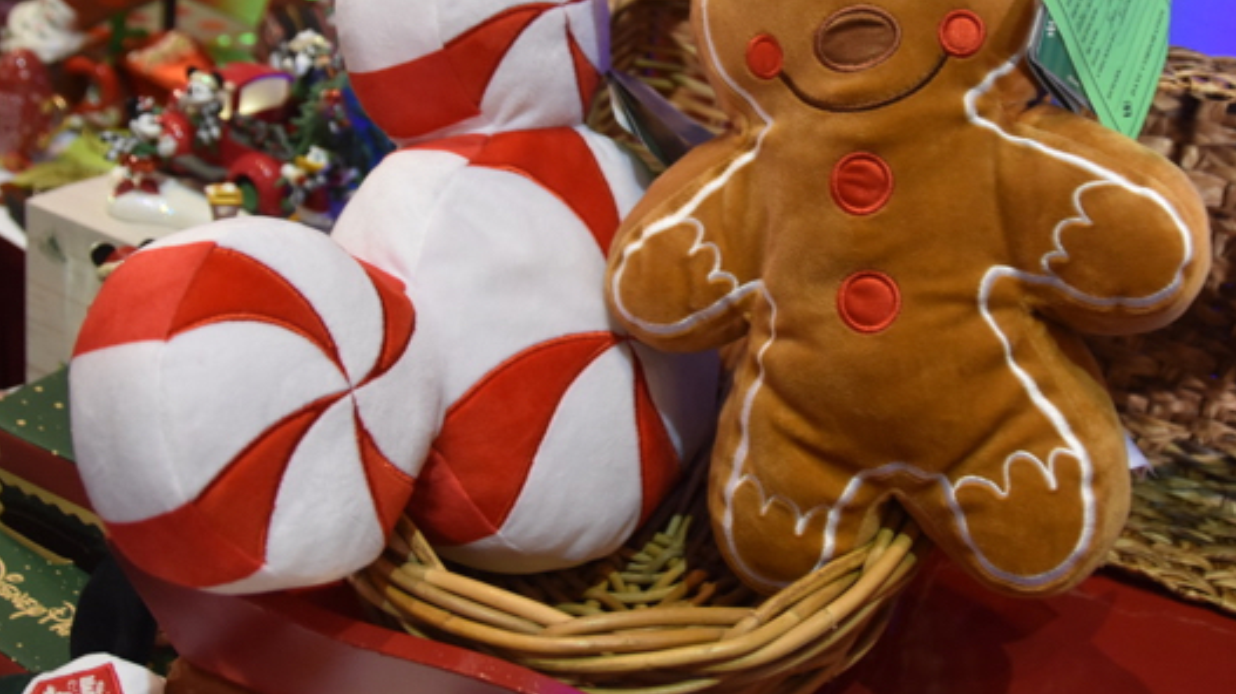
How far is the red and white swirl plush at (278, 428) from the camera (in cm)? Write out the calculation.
Opposite edges: (255, 217), (255, 592)
Physical size ≈ 17.1 cm
Size in the image = 592 − 217 = 375 px
Focal length ≈ 1070 px
Depth = focal length × physical size / size in the image = 1070 × 17.1 / 375 = 48.8 cm
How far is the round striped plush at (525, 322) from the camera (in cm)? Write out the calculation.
Opposite edges: (477, 131), (592, 560)
Physical size ≈ 25.8 cm
Size in the image = √((592 − 477)² + (560 − 131)²) = 444 px
Depth = focal length × physical size / size in the image = 1070 × 25.8 / 444 = 62.2 cm
